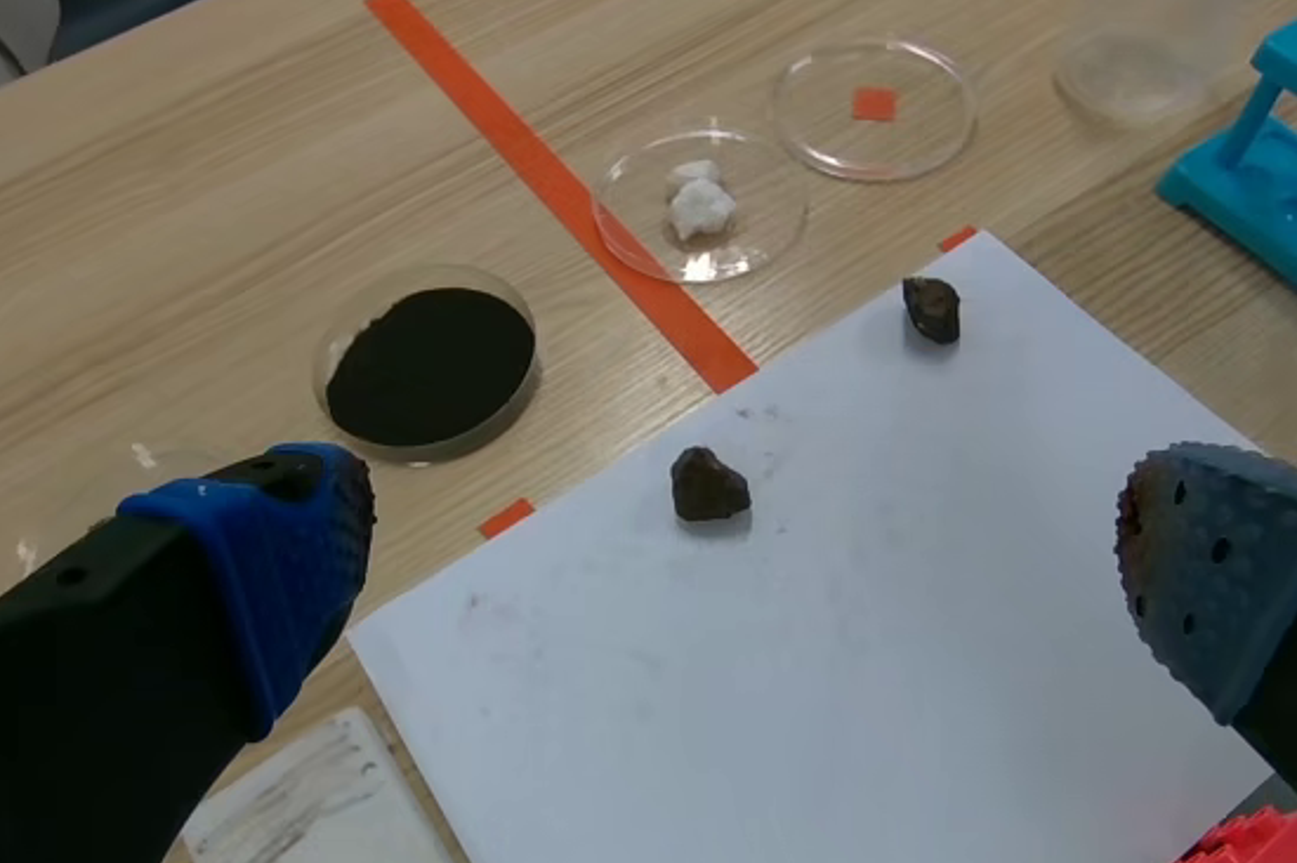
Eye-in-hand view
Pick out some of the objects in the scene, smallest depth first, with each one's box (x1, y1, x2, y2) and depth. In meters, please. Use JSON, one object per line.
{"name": "dark brown rock", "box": [670, 446, 752, 521], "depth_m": 0.324}
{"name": "dark brown rock", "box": [903, 276, 960, 344], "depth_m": 0.352}
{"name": "petri dish", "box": [9, 441, 224, 580], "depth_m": 0.361}
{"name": "black powder", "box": [325, 288, 535, 448], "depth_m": 0.372}
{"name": "petri dish", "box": [314, 264, 540, 465], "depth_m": 0.373}
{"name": "white rock", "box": [670, 179, 736, 241], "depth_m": 0.393}
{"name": "white rock", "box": [667, 160, 722, 200], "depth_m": 0.404}
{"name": "petri dish", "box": [594, 125, 806, 283], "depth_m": 0.412}
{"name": "petri dish", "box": [771, 38, 976, 182], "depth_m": 0.434}
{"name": "red plastic block", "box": [851, 87, 898, 123], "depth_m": 0.436}

